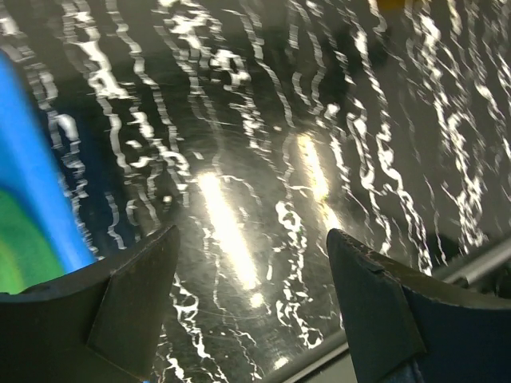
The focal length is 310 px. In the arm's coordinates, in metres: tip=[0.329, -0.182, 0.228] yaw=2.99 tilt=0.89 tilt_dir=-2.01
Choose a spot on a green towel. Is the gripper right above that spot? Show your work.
Green towel: at (29, 263)
Where the gripper would land: (189, 206)
Offset right in the image ≈ -0.147 m
Offset up in the image ≈ -0.050 m
Image right, in the arm's axes = (cos(yaw), sin(yaw)) = (cos(2.99), sin(2.99)) = (-0.989, 0.151)
Image up, in the arm's axes = (-sin(yaw), cos(yaw)) = (-0.151, -0.989)
Move = offset right × image right + offset up × image up = -0.147 × (-0.989, 0.151) + (-0.050) × (-0.151, -0.989) = (0.153, 0.027) m
Goal = tip + move = (0.329, -0.182) + (0.153, 0.027) = (0.482, -0.155) m
Length of the move = √(0.153² + 0.027²) = 0.155 m
Lined up (within 0.02 m)? 0.155 ≥ 0.02, so no
